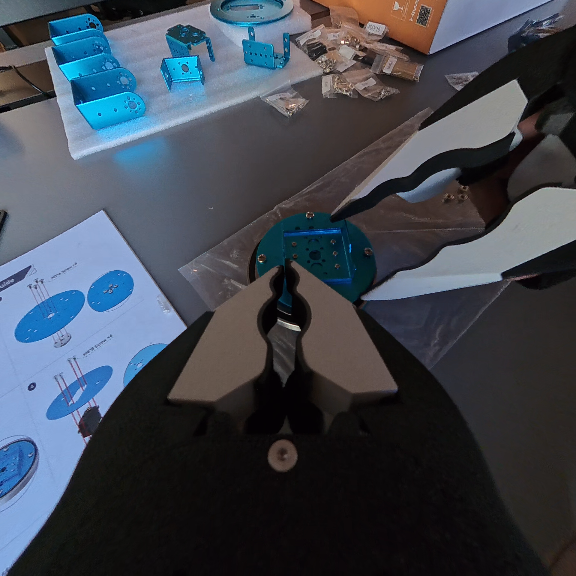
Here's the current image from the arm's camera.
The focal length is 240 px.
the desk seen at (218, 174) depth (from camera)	10 inches
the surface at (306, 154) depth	10 inches
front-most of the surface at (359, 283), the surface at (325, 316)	The surface at (325, 316)
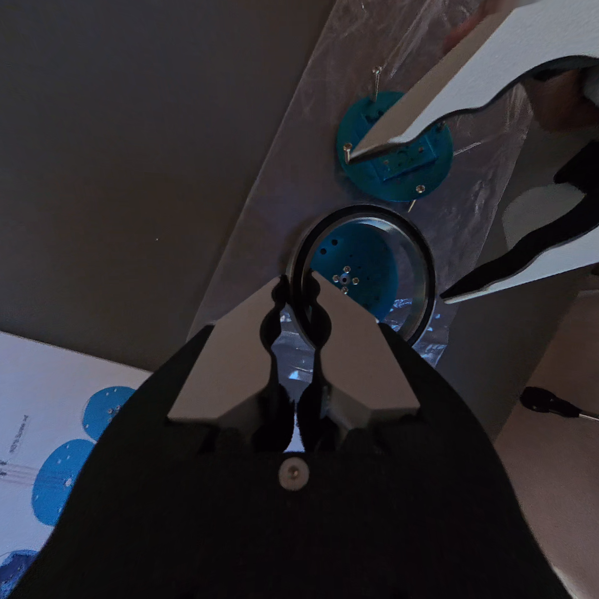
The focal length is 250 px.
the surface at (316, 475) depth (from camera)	2 inches
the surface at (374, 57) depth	7 inches
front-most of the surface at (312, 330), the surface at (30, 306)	The surface at (312, 330)
